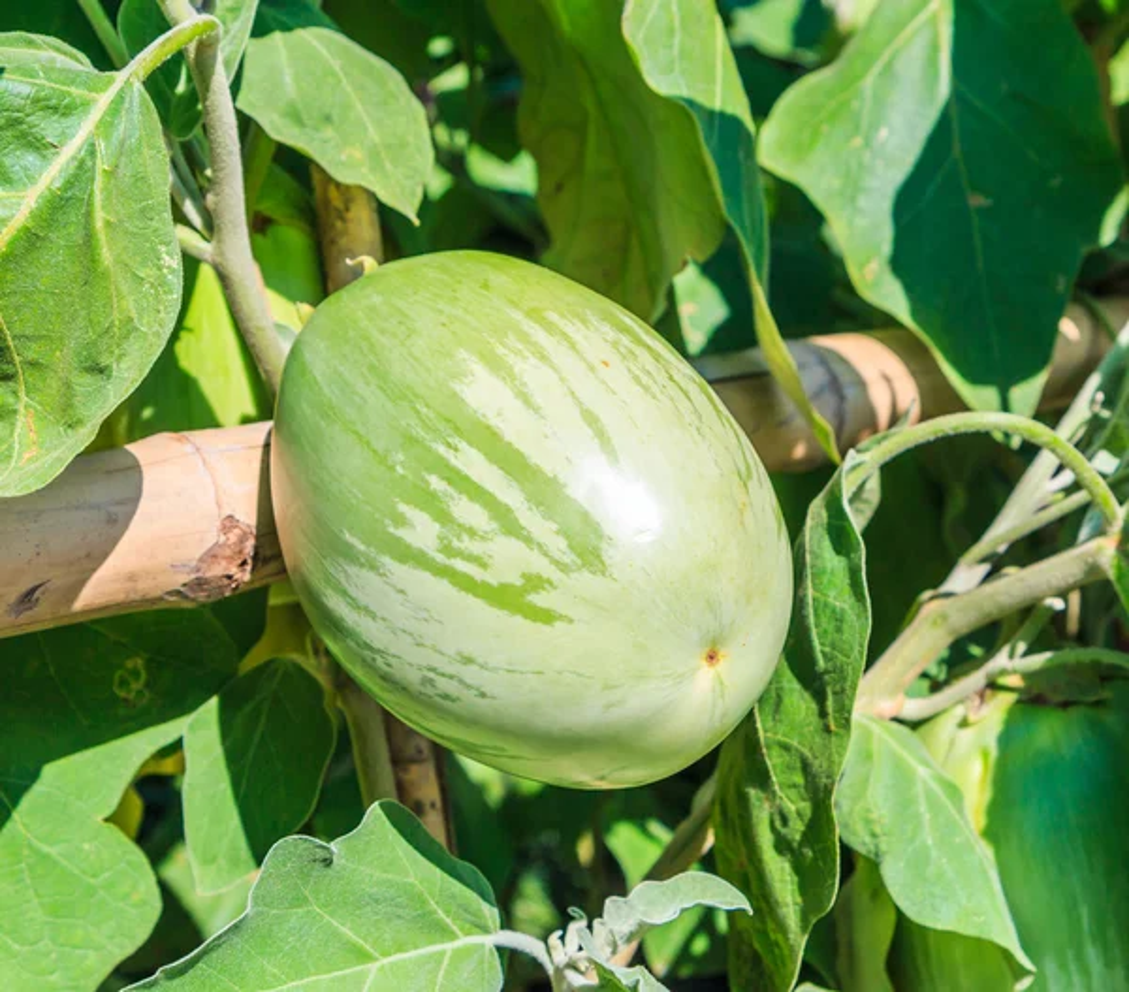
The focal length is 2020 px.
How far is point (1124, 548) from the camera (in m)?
0.461
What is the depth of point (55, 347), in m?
0.378
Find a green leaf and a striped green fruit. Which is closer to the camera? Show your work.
Green leaf: at (921, 836), depth ≈ 45.4 cm
Striped green fruit: at (527, 520), depth ≈ 37.6 cm
Compare the depths: 37.6 < 45.4
Closer: striped green fruit
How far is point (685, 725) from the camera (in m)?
0.386
